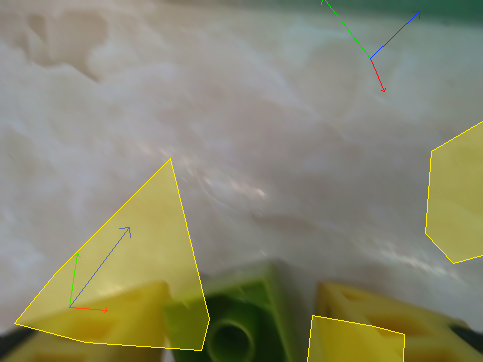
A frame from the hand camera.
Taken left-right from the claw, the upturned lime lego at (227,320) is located 0.2 in to the left.
